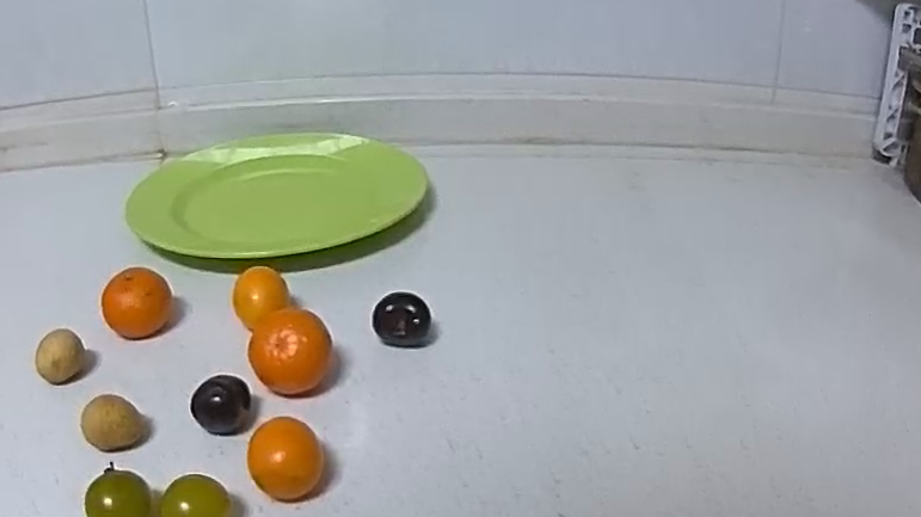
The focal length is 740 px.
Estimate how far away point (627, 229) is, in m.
0.483
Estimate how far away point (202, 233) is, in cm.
49.6
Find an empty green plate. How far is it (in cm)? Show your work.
Position in the image: (277, 195)
Edge pixels: (128, 227), (425, 171)
Apparent size = √((425 - 128)² + (227 - 171)²) = 302 px
Real size ≈ 21.6 cm
Depth = focal length × real size / apparent size = 740 × 21.6 / 302 = 52.9 cm
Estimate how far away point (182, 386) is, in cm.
36.1
